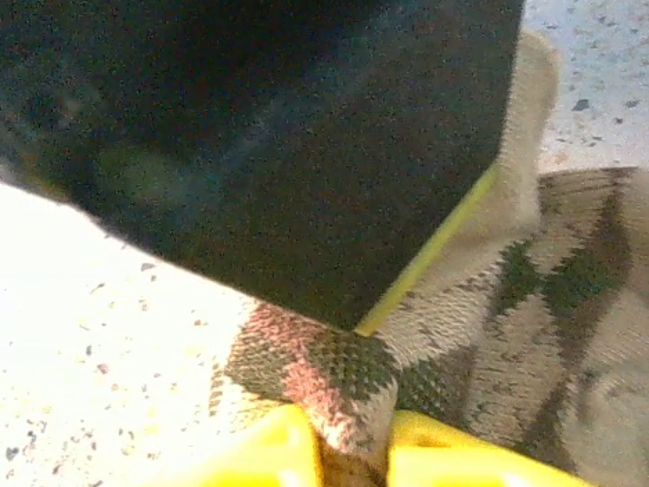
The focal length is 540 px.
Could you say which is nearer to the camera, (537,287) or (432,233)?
(432,233)

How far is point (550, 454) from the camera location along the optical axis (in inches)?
4.00

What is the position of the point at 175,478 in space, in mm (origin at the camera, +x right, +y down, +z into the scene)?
(-19, 30, 70)

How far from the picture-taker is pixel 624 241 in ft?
0.335

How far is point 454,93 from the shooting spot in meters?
0.068

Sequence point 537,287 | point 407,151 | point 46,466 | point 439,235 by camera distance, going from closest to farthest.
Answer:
point 407,151
point 439,235
point 537,287
point 46,466

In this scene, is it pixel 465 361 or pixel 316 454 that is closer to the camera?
pixel 316 454

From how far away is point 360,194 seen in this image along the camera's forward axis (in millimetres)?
63

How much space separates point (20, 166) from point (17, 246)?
0.153 m

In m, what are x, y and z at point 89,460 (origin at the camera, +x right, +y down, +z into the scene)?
(-0.058, 0.053, 0.136)

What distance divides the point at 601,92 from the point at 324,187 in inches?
4.37

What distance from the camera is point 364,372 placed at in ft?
0.273

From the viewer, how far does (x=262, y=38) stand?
51 millimetres

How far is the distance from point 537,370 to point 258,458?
0.061 metres

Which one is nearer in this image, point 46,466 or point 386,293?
point 386,293

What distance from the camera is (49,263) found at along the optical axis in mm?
167

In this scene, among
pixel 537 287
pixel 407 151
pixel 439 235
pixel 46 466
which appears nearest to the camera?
pixel 407 151

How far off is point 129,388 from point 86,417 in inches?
0.52

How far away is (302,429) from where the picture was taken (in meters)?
0.082

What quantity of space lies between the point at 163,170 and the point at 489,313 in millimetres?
76

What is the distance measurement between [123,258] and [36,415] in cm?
4.7

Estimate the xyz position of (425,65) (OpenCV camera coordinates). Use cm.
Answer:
(1.1, -2.0, 6.0)

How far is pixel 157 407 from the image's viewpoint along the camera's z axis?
0.137 meters
